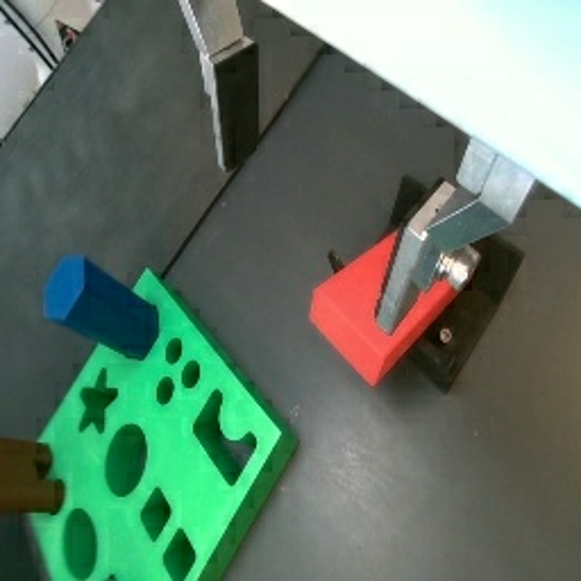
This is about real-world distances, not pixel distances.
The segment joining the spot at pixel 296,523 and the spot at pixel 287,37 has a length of 44 cm.
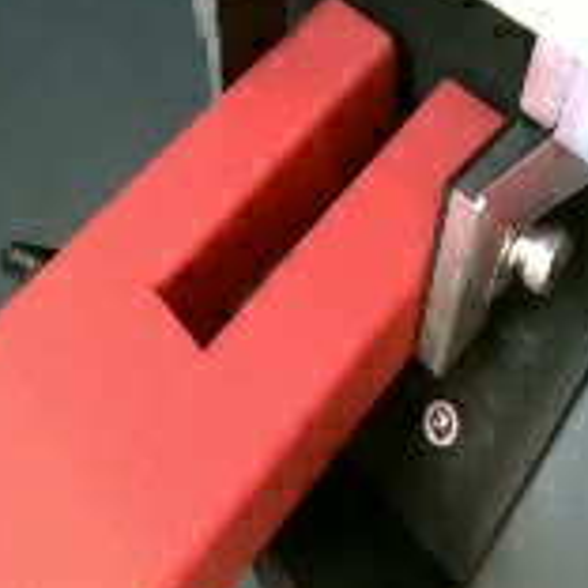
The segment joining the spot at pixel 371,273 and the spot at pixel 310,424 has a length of 3 cm.
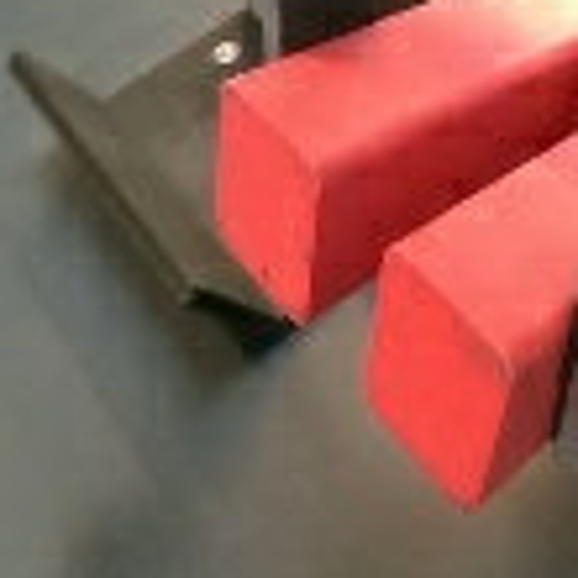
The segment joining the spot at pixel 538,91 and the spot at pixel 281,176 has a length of 6 cm.
